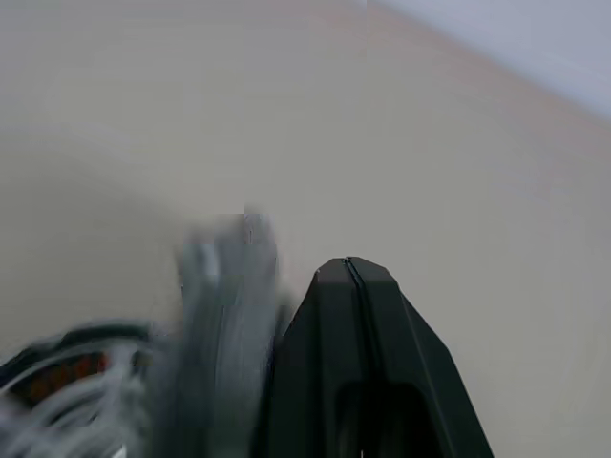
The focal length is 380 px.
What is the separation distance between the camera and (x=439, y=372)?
61 mm

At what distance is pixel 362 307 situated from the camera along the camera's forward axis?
0.068m

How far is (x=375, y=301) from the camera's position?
0.068 meters

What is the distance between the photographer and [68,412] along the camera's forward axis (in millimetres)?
107

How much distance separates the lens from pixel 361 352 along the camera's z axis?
0.061m

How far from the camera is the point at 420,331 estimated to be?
67 millimetres

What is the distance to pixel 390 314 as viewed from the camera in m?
0.067
